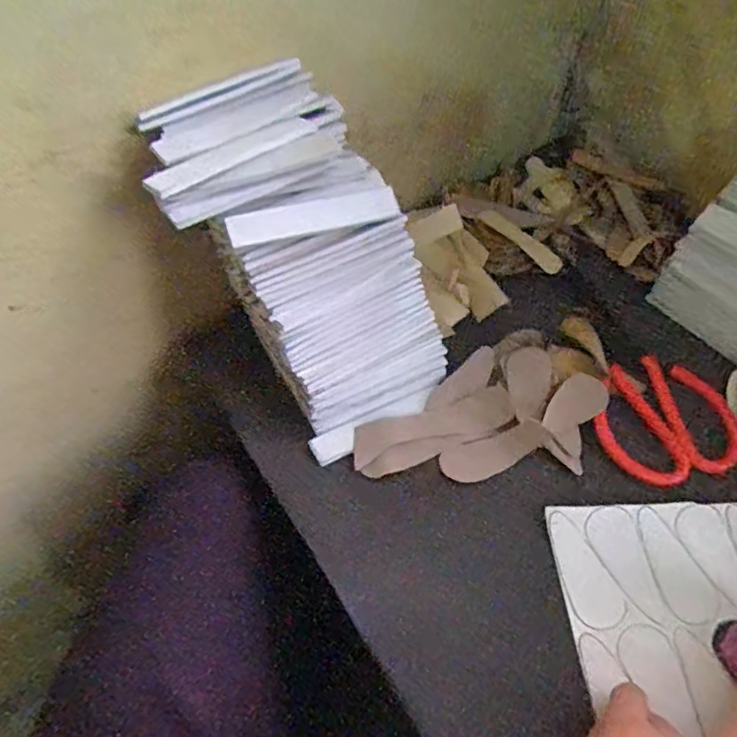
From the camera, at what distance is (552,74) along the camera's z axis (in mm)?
527

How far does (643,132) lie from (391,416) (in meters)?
0.357

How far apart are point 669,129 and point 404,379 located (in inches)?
13.53

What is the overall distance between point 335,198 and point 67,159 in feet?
0.537

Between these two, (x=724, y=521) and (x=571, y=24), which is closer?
(x=724, y=521)

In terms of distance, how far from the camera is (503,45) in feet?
1.693

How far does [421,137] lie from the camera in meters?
0.515

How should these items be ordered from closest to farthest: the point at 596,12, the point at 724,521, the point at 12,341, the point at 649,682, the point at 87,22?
1. the point at 87,22
2. the point at 649,682
3. the point at 724,521
4. the point at 12,341
5. the point at 596,12

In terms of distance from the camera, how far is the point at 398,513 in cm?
37.6

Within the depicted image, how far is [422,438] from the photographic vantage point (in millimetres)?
402

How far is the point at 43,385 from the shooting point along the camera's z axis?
47.4 cm

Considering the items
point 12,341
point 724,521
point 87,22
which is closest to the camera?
point 87,22

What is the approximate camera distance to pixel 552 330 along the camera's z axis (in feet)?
1.474

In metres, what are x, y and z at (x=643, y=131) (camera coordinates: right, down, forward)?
(0.251, -0.217, 0.512)

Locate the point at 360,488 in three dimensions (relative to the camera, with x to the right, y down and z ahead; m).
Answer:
(-0.005, 0.083, 0.387)

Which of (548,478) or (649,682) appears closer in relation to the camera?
(649,682)

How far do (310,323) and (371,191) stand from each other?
9.2cm

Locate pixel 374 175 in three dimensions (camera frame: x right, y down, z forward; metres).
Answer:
(0.004, -0.124, 0.359)

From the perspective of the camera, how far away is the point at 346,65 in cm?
46.8

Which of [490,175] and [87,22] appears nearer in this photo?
[87,22]

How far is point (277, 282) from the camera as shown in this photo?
346 millimetres

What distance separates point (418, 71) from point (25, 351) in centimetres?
40.8

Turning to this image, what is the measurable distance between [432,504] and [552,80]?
41.5 centimetres
